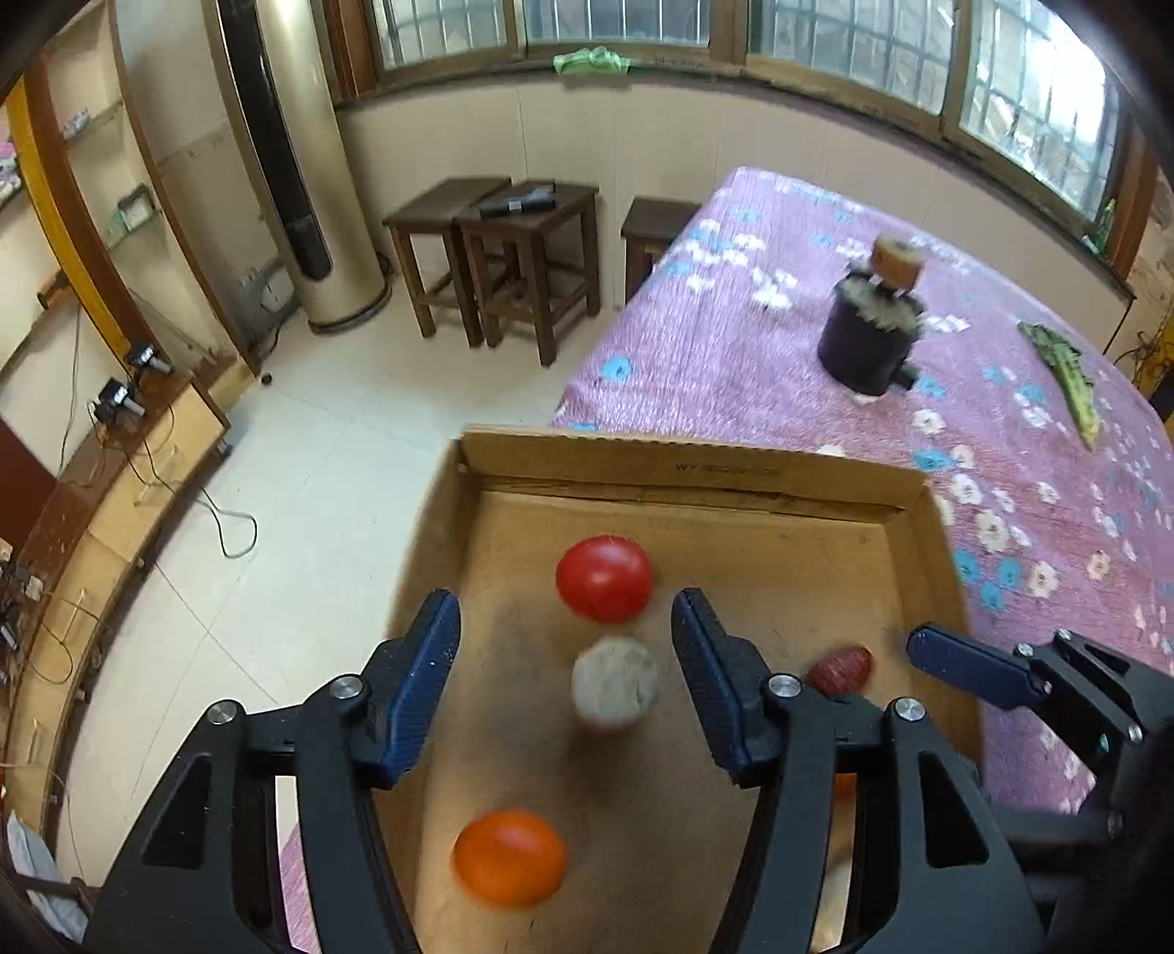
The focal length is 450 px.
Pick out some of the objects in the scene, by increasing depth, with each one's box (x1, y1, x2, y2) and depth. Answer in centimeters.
- orange fruit: [452, 809, 567, 906], 9.2 cm
- white round food piece: [572, 636, 658, 732], 11.6 cm
- dark red fruit: [805, 646, 873, 696], 12.8 cm
- red tomato: [555, 536, 653, 623], 14.1 cm
- cardboard box: [377, 430, 980, 954], 17.1 cm
- black cylindrical container: [817, 283, 917, 396], 21.5 cm
- brown wooden stool: [621, 197, 701, 301], 96.3 cm
- brown wooden stool: [383, 177, 511, 347], 109.2 cm
- brown wooden stool: [457, 180, 601, 366], 122.9 cm

